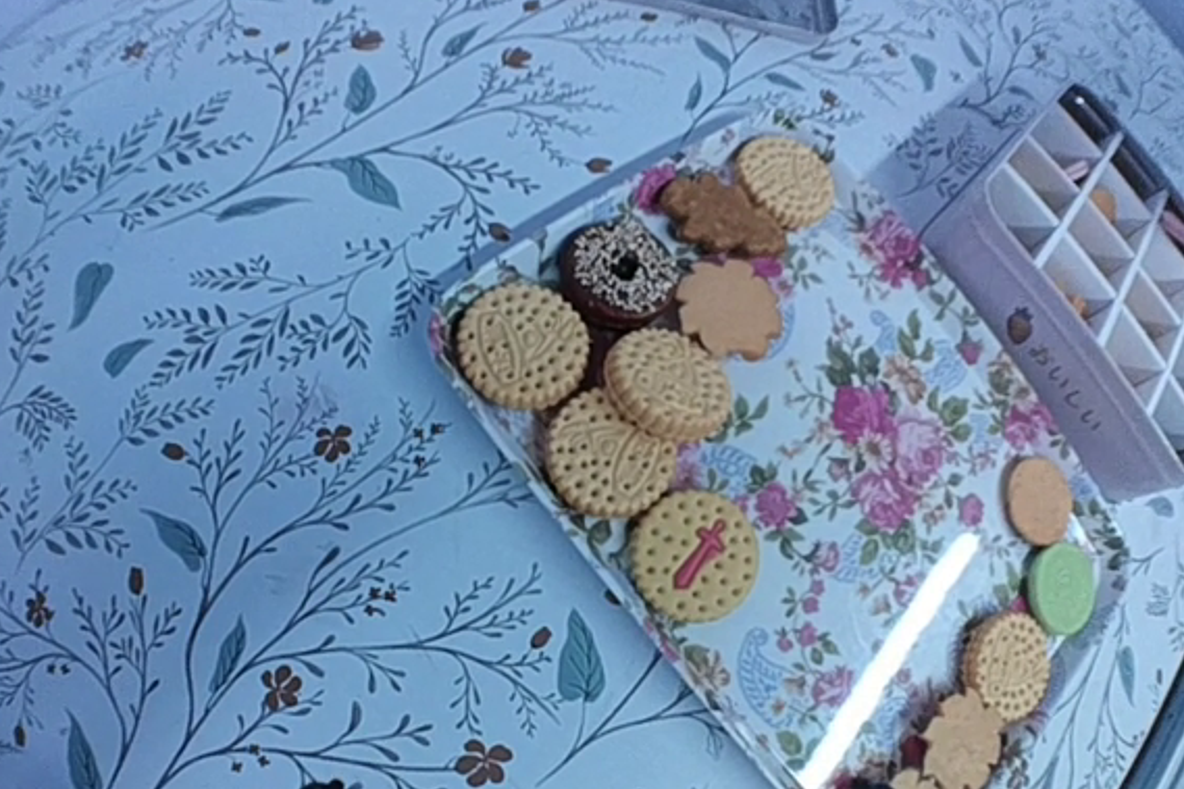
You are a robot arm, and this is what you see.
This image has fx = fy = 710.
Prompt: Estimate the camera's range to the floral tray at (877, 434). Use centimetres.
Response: about 28.3 cm

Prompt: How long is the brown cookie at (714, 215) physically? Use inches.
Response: about 2.2 in

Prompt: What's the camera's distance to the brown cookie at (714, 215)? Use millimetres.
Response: about 281 mm

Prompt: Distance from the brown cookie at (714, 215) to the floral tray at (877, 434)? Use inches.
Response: about 4.5 in

